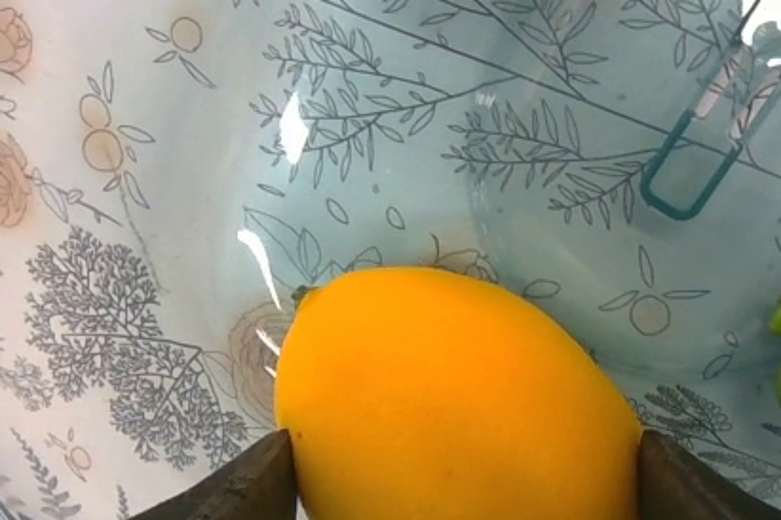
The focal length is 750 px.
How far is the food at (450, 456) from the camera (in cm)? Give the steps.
True size ≈ 6.4 cm
Edges: (293, 451), (635, 462)
Size in the image = √((635 - 293)² + (462 - 451)²) = 342 px
Depth = focal length · true size / size in the image = 750 · 6.4 / 342 = 14.0 cm
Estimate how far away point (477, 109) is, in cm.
16.7
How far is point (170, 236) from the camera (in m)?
0.203
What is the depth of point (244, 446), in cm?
21.9
